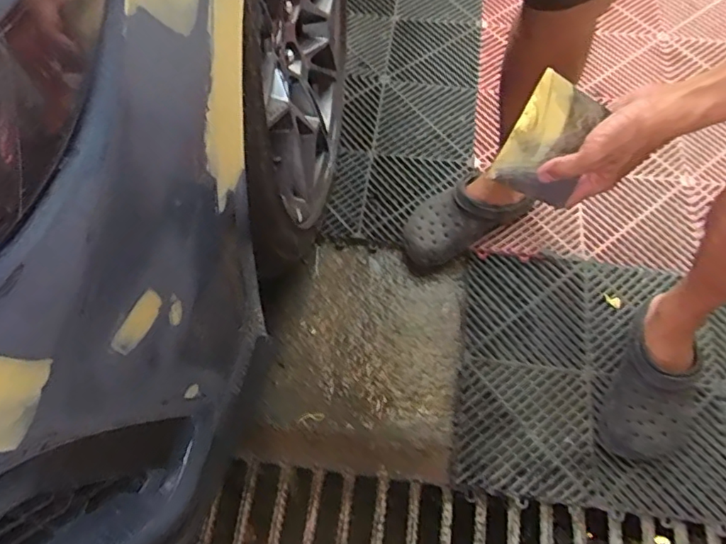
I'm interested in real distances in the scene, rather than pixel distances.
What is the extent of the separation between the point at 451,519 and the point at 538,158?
0.533 metres

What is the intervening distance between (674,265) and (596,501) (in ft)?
1.501

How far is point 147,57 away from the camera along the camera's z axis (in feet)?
1.110

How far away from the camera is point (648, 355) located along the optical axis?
34.10 inches

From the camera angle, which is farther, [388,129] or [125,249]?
[388,129]

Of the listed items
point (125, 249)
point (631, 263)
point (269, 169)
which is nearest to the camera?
point (125, 249)

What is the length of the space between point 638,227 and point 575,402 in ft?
1.278

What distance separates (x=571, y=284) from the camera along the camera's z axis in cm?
100.1

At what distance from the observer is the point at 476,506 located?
0.840m

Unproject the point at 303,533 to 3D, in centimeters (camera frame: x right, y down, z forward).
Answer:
(-8.7, 38.6, 83.0)

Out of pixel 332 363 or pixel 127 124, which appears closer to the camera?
pixel 127 124

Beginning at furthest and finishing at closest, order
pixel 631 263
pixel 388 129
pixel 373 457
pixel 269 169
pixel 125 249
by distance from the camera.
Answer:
pixel 388 129, pixel 631 263, pixel 373 457, pixel 269 169, pixel 125 249

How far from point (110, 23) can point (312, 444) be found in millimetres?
724

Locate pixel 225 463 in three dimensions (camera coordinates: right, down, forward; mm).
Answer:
(-177, 248, 728)

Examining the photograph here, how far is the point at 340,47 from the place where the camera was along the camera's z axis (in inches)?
40.86

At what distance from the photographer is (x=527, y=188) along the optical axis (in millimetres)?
598

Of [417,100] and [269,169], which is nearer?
[269,169]

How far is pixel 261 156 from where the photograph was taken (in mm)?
606

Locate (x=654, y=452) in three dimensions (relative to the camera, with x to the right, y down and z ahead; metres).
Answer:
(0.446, 0.276, 0.862)

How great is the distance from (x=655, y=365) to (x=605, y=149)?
0.492m

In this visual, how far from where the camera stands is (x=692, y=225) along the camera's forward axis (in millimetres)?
1072

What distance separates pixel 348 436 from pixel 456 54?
0.872 meters

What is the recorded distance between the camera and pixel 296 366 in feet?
3.058
